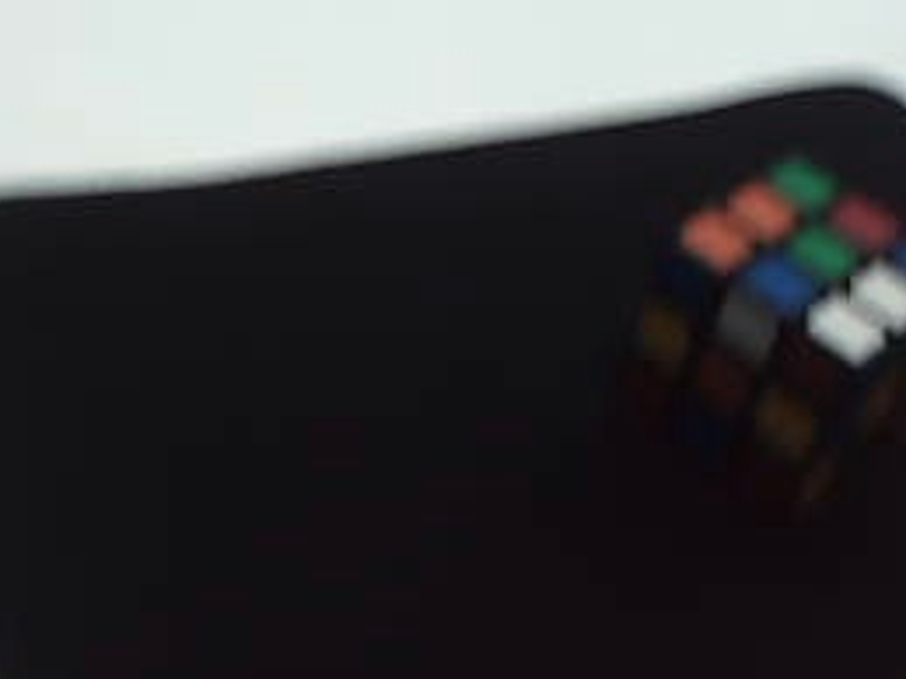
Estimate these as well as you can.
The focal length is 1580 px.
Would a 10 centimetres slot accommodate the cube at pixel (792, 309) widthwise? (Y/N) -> Y
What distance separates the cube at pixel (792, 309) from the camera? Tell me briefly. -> The z-distance from the camera to the cube at pixel (792, 309) is 38.6 centimetres.
